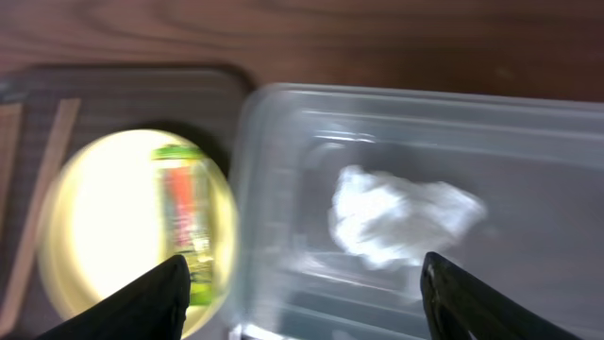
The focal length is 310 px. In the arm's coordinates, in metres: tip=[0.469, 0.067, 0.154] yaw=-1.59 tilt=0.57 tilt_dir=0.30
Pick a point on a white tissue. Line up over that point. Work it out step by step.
White tissue: pixel (399, 218)
Where the gripper would land: (337, 233)
Offset right in the image ≈ 0.046 m
Offset up in the image ≈ 0.013 m
Image right, in the arm's axes = (cos(yaw), sin(yaw)) = (cos(-1.59), sin(-1.59)) = (-0.019, -1.000)
Image up, in the arm's axes = (-sin(yaw), cos(yaw)) = (1.000, -0.019)
Move = offset right * image right + offset up * image up = 0.046 * (-0.019, -1.000) + 0.013 * (1.000, -0.019) = (0.012, -0.046) m
Target = tip + move = (0.469, 0.067) + (0.012, -0.046) = (0.481, 0.021) m
Length of the move = sqrt(0.012^2 + (-0.046)^2) = 0.048 m
Lined up to begin with (within 0.02 m)? 0.048 >= 0.02, so no
